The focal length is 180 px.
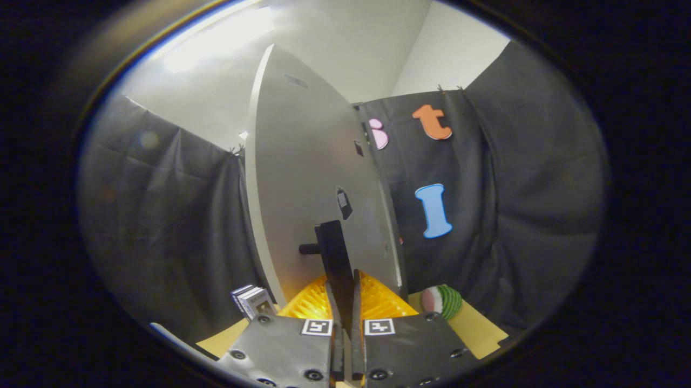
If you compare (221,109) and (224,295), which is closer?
(224,295)

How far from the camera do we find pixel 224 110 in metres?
1.250

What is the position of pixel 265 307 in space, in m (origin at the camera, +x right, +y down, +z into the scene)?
(-0.388, 0.564, 0.597)

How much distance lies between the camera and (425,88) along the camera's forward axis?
1.200 metres

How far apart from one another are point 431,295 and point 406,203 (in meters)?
0.529

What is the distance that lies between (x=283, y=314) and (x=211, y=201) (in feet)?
3.409

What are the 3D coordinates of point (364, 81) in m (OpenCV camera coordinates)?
(0.173, -1.624, 1.633)

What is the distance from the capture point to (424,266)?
0.848m

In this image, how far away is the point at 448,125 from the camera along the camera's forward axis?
0.782 m

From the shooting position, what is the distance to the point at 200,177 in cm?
71.9

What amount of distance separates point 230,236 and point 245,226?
16.9 cm

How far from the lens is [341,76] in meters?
1.480

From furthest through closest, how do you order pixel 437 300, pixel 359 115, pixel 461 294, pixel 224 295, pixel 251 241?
pixel 251 241 → pixel 461 294 → pixel 224 295 → pixel 437 300 → pixel 359 115

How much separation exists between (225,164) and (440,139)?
134.4 centimetres

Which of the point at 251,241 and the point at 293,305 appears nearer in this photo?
the point at 293,305

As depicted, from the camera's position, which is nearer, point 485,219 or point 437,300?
point 437,300

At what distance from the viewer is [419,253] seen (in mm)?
859

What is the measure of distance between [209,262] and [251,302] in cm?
35.6

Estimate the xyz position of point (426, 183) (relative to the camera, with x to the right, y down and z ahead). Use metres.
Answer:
(0.392, -0.102, 0.842)

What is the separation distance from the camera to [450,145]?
0.790 meters

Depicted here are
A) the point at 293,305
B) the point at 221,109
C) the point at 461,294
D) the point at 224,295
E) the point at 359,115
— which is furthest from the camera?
the point at 221,109

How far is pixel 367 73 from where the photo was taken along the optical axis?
1480 mm

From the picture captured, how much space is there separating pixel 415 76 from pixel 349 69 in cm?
69.8
